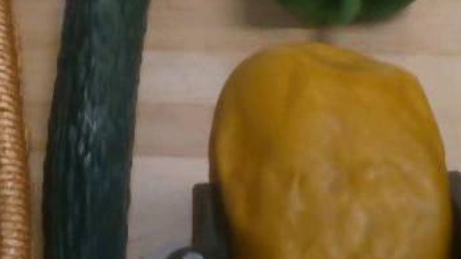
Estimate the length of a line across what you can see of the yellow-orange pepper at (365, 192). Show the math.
Real size ≈ 4.5 cm
Edges: (223, 198), (446, 190)
Apparent size = √((446 - 223)² + (198 - 190)²) = 223 px
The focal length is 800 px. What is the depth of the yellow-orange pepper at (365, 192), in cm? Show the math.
Distance from the camera = focal length · real size / apparent size = 800 · 4.5 / 223 = 16.1 cm
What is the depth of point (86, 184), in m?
0.319
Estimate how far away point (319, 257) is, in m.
0.149
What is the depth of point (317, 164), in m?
0.159
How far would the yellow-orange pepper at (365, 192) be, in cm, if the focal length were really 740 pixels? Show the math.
Distance from the camera = focal length · real size / apparent size = 740 · 4.5 / 223 = 14.9 cm
